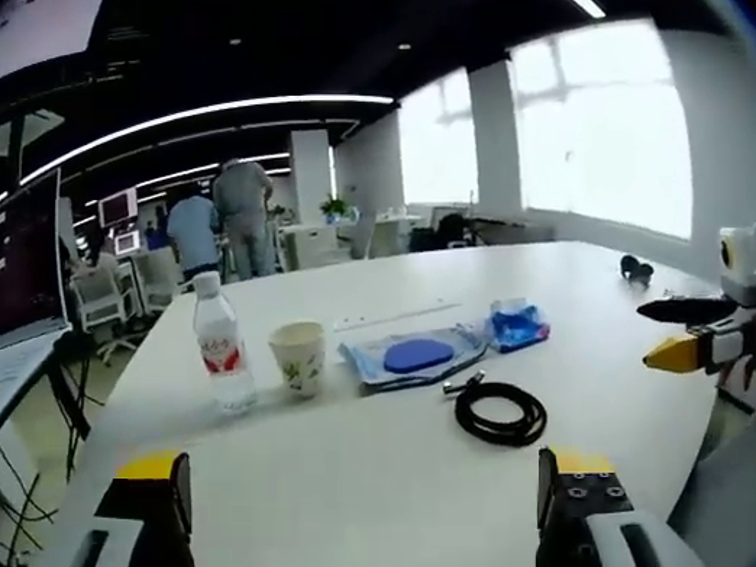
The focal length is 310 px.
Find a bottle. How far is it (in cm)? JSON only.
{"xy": [213, 322], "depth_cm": 31.9}
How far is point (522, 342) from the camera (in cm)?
45.2
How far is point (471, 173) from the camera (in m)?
3.099
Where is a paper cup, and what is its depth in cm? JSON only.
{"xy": [297, 363], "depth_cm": 36.4}
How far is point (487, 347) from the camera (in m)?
0.470
